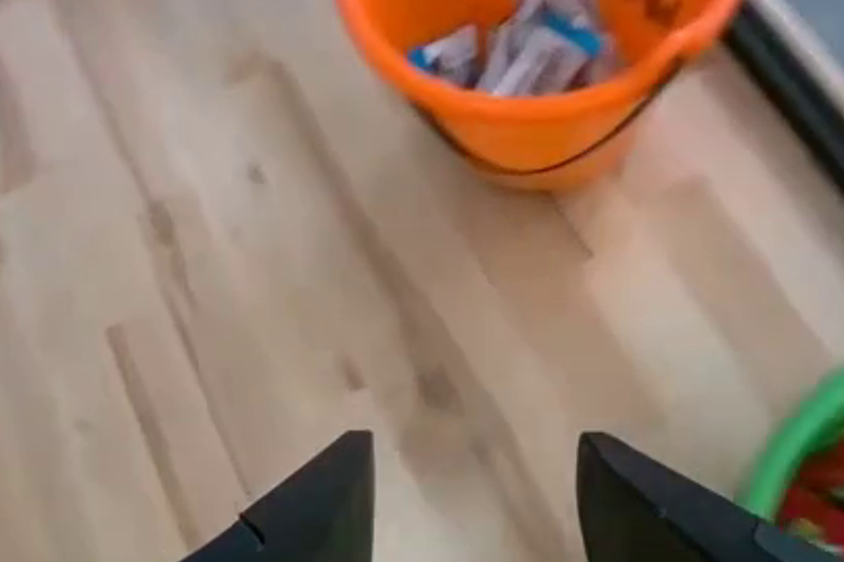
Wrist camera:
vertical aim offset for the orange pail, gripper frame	0.04 m up
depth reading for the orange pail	0.27 m
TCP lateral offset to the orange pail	0.04 m right
